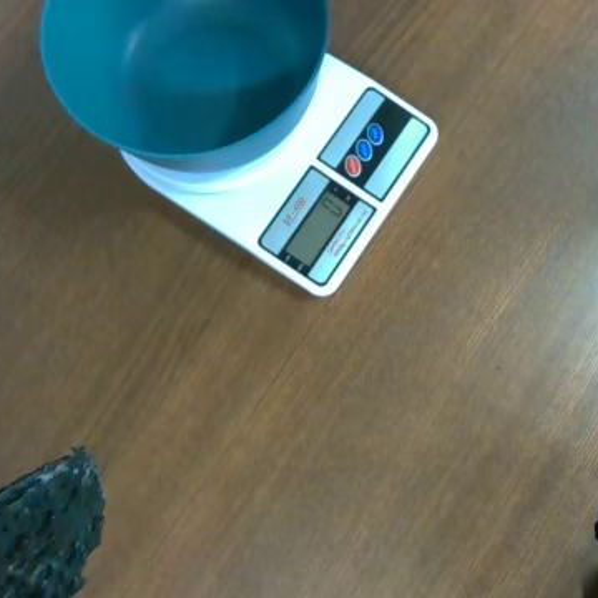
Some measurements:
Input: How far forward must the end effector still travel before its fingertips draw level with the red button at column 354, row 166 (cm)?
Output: 31.4
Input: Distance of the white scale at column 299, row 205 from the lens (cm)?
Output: 37.6
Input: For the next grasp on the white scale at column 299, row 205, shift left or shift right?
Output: left
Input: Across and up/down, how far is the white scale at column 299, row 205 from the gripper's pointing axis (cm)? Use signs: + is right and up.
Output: (-4.3, -3.4)
